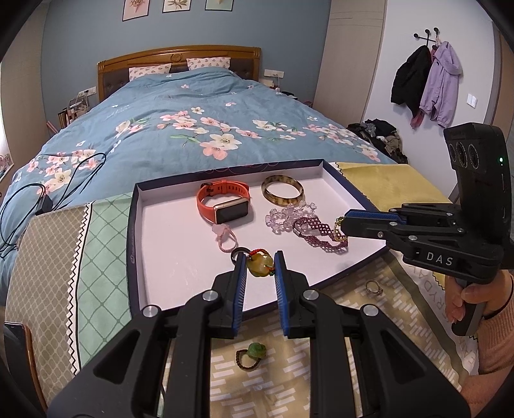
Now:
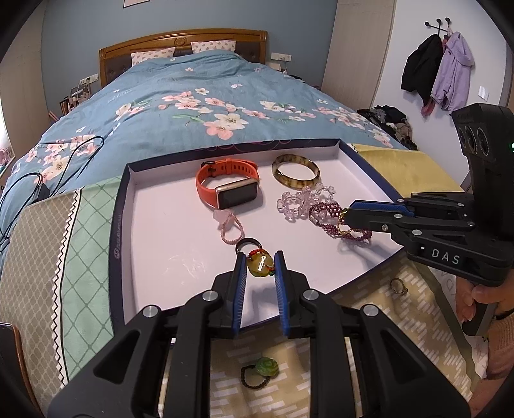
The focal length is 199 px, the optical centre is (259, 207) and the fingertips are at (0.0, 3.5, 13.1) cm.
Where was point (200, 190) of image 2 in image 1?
[200, 207]
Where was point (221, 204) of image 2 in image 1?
[218, 219]
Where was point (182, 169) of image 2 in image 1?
[184, 189]
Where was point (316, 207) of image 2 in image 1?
[299, 221]
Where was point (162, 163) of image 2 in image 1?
[167, 184]
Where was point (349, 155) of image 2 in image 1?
[331, 174]
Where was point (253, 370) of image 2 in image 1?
[246, 353]
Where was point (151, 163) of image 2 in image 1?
[157, 183]
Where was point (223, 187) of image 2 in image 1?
[220, 206]
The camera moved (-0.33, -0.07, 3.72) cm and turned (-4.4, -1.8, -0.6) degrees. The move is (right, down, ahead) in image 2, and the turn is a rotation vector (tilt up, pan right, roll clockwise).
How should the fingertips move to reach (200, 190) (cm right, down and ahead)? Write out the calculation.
Match in image 1: (200, 207)
Lens distortion: small
Without the rotation = (200, 207) rotated by (4.4, 1.8, 0.6) degrees = (207, 191)
Disparity in x = 207 - 200 = 7 px, too small to triangulate
Estimated depth ≈ 18.4 cm
Right of the camera = (x - centre x) * depth / focal length = (200 - 259) * 18.4 / 199 = -5.5 cm
Down from the camera = (y - centre y) * depth / focal length = (190 - 207) * 18.4 / 199 = -1.6 cm
From the fingertips = (right, down, depth) - fingertips = (-5.5, -1.6, 18.4) - (0.0, 3.5, 13.1) = (-5.5, -5.1, 5.3) cm
Between the fingers? no
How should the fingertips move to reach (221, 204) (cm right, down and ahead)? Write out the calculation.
Match in image 1: (218, 219)
Lens distortion: small
Without the rotation = (218, 219) rotated by (4.4, 1.8, 0.6) degrees = (224, 203)
Disparity in x = 224 - 221 = 3 px, too small to triangulate
Estimated depth ≈ 18.2 cm
Right of the camera = (x - centre x) * depth / focal length = (221 - 259) * 18.2 / 199 = -3.5 cm
Down from the camera = (y - centre y) * depth / focal length = (204 - 207) * 18.2 / 199 = -0.3 cm
From the fingertips = (right, down, depth) - fingertips = (-3.5, -0.3, 18.2) - (0.0, 3.5, 13.1) = (-3.5, -3.8, 5.1) cm
Between the fingers? no
